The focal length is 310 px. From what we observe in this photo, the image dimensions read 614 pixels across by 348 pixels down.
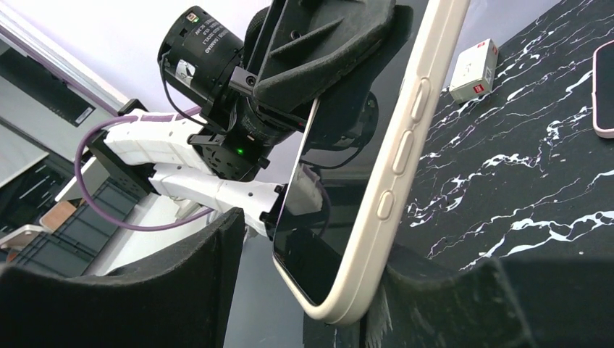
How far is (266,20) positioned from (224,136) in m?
0.132

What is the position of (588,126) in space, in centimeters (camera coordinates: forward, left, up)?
(33.6, -30.4, 5.5)

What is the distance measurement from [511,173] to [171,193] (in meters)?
0.467

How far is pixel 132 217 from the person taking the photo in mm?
2332

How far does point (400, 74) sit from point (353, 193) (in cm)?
3.7

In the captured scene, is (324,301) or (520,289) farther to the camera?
(324,301)

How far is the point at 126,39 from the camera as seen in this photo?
608 millimetres

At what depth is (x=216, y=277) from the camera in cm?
10.1

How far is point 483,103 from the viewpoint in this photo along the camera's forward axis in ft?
1.601

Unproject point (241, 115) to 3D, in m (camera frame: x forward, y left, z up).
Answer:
(0.262, 0.055, 0.051)

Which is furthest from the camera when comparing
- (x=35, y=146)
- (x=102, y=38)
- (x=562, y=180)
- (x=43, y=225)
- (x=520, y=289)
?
(x=35, y=146)

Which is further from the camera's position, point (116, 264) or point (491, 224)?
point (116, 264)

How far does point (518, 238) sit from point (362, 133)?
0.301m

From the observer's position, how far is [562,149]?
0.341 metres

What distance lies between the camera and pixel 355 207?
91 mm

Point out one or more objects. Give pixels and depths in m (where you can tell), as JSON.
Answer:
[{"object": "pink case", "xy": [604, 87]}, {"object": "dark screen", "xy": [329, 239], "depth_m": 0.101}, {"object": "white box", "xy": [474, 69], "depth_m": 0.505}]

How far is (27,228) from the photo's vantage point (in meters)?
1.978

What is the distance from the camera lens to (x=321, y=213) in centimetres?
11.3
